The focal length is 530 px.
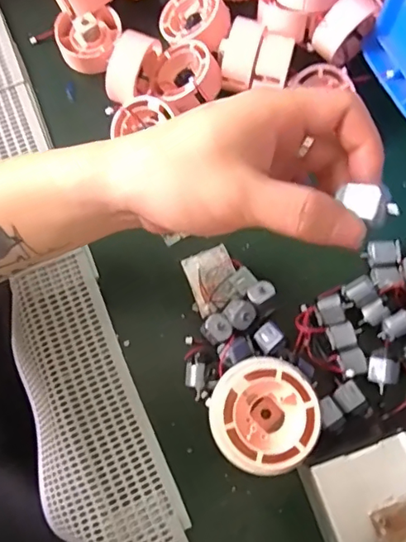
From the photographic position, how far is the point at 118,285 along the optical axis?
0.524 meters

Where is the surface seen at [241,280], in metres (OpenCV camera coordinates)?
(0.028, 0.006, 0.383)

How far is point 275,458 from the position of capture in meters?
0.288

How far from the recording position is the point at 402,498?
0.930 feet

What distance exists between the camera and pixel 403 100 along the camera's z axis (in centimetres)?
39.4

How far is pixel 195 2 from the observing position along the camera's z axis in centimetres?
43.3

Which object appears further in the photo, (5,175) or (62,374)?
(62,374)

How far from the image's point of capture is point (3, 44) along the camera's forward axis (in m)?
0.436

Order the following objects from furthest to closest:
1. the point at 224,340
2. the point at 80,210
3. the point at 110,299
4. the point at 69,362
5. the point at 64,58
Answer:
the point at 110,299
the point at 64,58
the point at 69,362
the point at 224,340
the point at 80,210

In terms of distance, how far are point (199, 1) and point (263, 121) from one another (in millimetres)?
253

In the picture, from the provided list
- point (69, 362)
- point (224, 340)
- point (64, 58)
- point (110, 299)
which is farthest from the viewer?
point (110, 299)

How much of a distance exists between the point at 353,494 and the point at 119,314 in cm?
29.0

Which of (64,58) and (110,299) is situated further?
(110,299)

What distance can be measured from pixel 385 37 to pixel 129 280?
31.2 cm

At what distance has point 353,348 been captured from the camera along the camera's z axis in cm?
37.2

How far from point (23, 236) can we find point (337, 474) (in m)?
0.215

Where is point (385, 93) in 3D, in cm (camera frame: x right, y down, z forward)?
(14.0, -13.6, 39.9)

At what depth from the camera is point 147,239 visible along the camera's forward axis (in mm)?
518

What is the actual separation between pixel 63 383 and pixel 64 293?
0.069 m

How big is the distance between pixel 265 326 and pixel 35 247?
16.8 cm

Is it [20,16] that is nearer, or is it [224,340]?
[224,340]

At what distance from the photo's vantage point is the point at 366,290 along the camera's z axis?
1.234 feet

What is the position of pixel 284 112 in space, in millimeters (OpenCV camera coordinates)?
(37, -71, 235)
